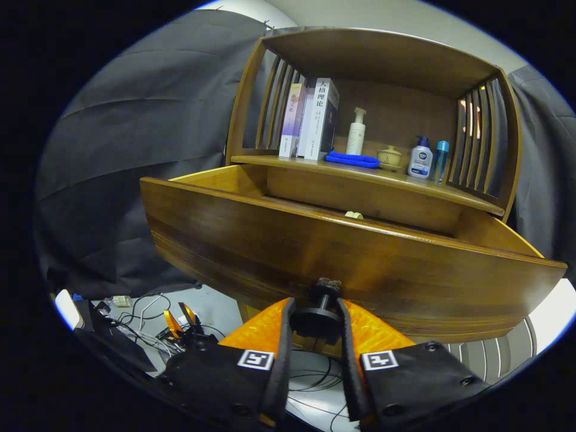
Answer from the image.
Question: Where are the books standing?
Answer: On the wooden shelf, above the drawer

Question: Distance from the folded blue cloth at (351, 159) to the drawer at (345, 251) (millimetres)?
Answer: about 389 mm

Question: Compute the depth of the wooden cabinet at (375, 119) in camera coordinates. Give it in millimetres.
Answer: about 516 mm

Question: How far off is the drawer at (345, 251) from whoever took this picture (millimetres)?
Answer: about 121 mm

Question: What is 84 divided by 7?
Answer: 84 divided by 7 is 12.

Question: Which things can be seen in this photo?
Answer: There are books, bottles, a blue cloth, a small lidded pot, a wooden shelf with an open drawer, dark curtains, cables and a gripper.

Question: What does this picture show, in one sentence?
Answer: A gripper with orange fingers is at the front of an open wooden drawer, below a shelf holding books, bottles and a small pot.

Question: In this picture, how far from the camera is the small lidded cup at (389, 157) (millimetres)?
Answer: about 456 mm

